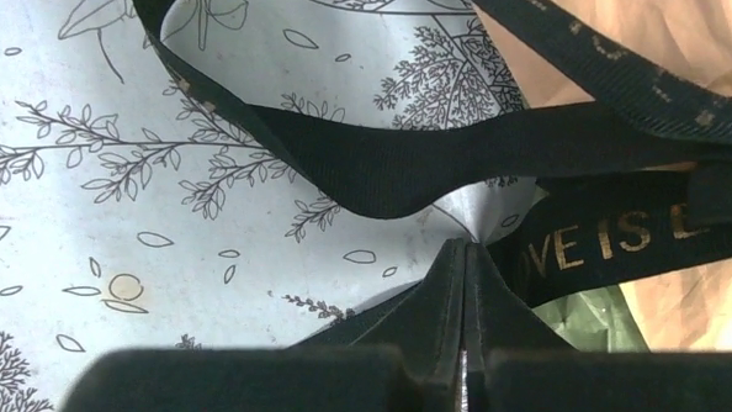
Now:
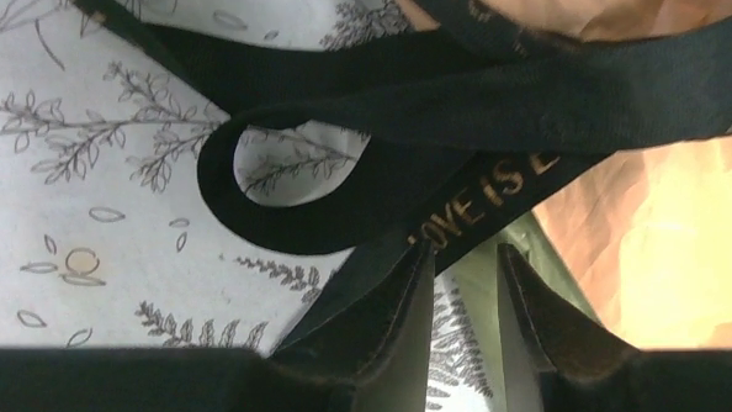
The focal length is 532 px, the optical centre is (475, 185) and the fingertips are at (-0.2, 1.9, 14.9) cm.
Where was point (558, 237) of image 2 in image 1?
[646, 317]
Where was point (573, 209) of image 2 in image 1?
[667, 288]
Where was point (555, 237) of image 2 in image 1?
[641, 316]
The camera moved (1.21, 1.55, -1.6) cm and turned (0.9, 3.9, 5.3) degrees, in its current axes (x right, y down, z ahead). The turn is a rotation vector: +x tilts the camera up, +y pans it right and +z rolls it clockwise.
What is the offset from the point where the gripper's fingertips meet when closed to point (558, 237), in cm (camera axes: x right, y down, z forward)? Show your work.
In image 1: (646, 317)
Lens distortion: small
With the camera's turn undone = (646, 317) rotated by (-0.9, -3.9, -5.3) degrees = (619, 309)
Shift in y = 309 - 237 = 72 px
Pixels from centre = 309 - 185 = 124 px
Depth = (focal length × move down - pixels from centre × move ahead) / shift = (532 × 1.55 - 124 × (-1.6)) / 72 = (824.6 - (-198.4)) / 72 = 1023 / 72 = 14.2 cm
Right of the camera = (x - centre x) × depth / focal length = (558 - 475) × 14.2 / 532 = 2.2 cm
Down from the camera = (y - centre y) × depth / focal length = (237 - 185) × 14.2 / 532 = 1.4 cm
From the fingertips = (right, down, depth) - fingertips = (2.2, 1.4, 14.2) - (-0.2, 1.9, 14.9) = (2.4, -0.5, -0.7) cm
Between the fingers? maybe
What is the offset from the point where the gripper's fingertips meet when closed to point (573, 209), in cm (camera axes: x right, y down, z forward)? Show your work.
In image 1: (667, 288)
Lens distortion: small
With the camera's turn undone = (667, 288) rotated by (-0.9, -3.9, -5.3) degrees = (636, 278)
Shift in y = 278 - 209 = 69 px
Pixels from centre = 278 - 185 = 93 px
Depth = (focal length × move down - pixels from centre × move ahead) / shift = (532 × 1.55 - 93 × (-1.6)) / 69 = (824.6 - (-148.8)) / 69 = 973.4 / 69 = 14.1 cm
Right of the camera = (x - centre x) × depth / focal length = (573 - 475) × 14.1 / 532 = 2.6 cm
Down from the camera = (y - centre y) × depth / focal length = (209 - 185) × 14.1 / 532 = 0.6 cm
From the fingertips = (right, down, depth) - fingertips = (2.6, 0.6, 14.1) - (-0.2, 1.9, 14.9) = (2.8, -1.3, -0.8) cm
Between the fingers? maybe
